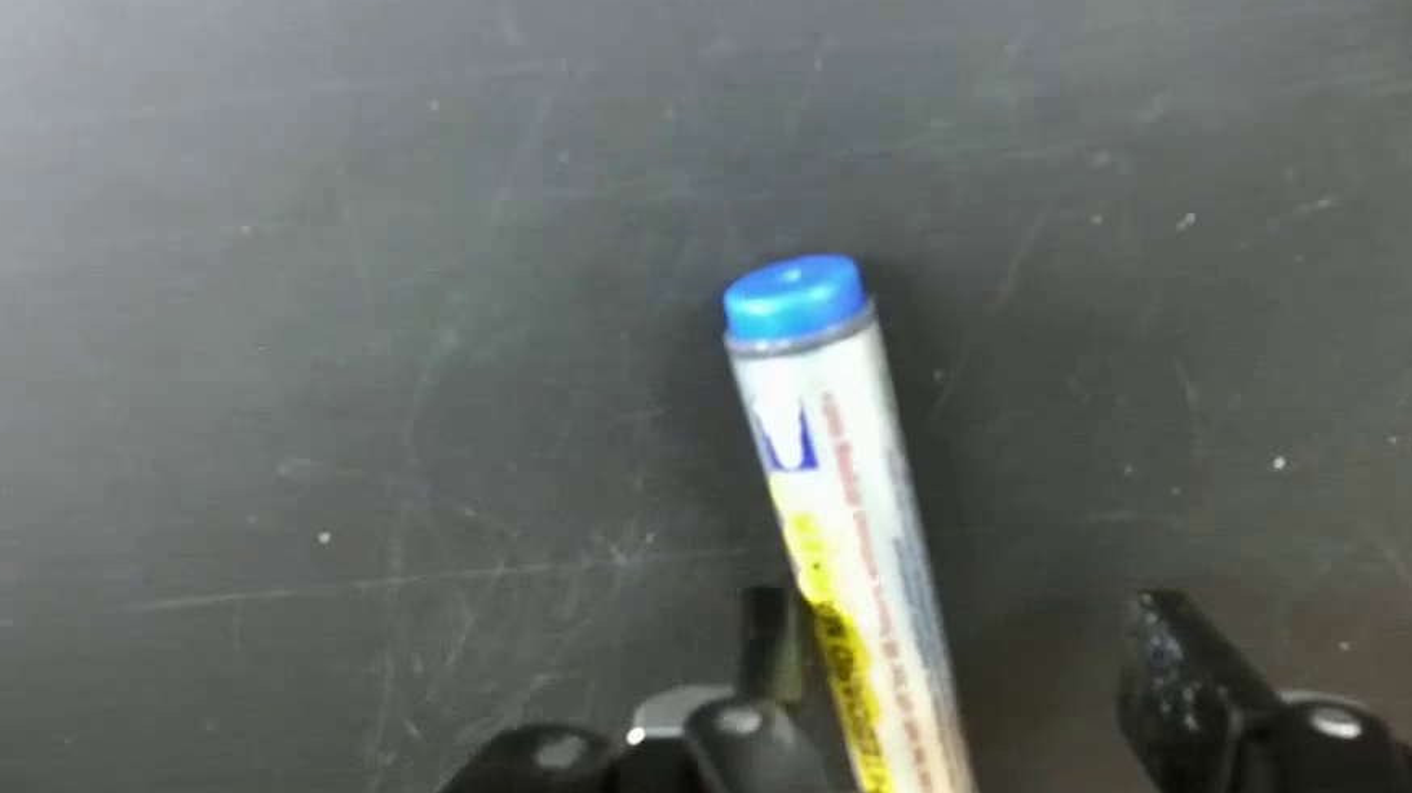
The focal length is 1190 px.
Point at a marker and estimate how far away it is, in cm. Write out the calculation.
Pixel: (861, 562)
Edge pixels: (794, 584), (926, 552)
Size in pixels = √((926 - 794)² + (584 - 552)²) = 136 px
Physical size ≈ 1.8 cm
Depth = focal length · physical size / size in pixels = 1190 · 1.8 / 136 = 15.8 cm
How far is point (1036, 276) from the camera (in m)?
0.16
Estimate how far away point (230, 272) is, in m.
0.15
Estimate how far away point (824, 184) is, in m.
0.15
